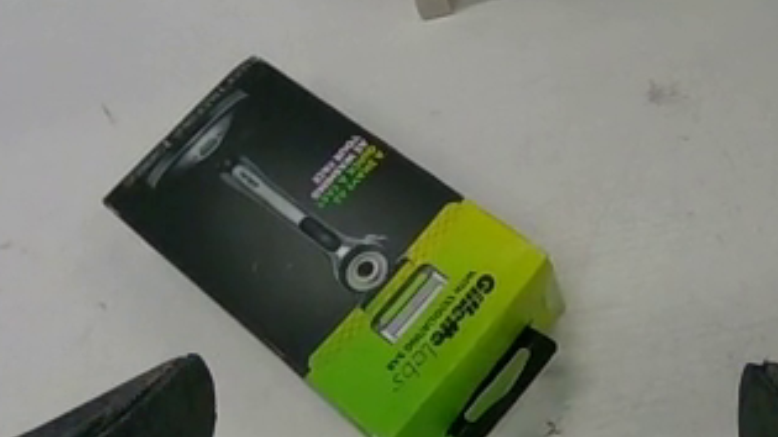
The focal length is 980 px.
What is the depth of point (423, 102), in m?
0.485
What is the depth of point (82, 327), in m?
0.463
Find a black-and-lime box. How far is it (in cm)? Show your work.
Pixel: (413, 309)
Edge pixels: (270, 347), (425, 171)
Size in pixels = √((425 - 270)² + (347 - 171)²) = 235 px
Real size ≈ 9.4 cm
Distance from the camera = focal length · real size / size in pixels = 980 · 9.4 / 235 = 39.2 cm
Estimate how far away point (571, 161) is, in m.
0.455
